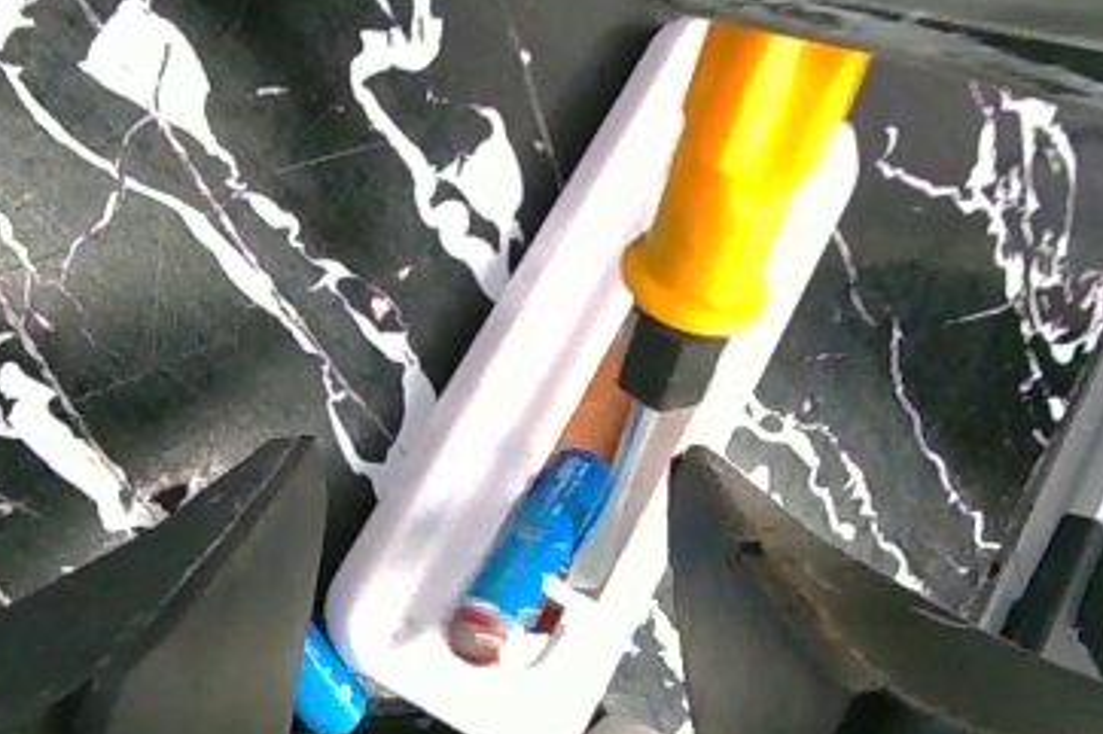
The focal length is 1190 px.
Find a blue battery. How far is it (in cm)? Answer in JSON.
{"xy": [556, 516], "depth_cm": 18.5}
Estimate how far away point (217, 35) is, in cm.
16.9
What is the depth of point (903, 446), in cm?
29.2
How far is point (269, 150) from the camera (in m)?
0.18
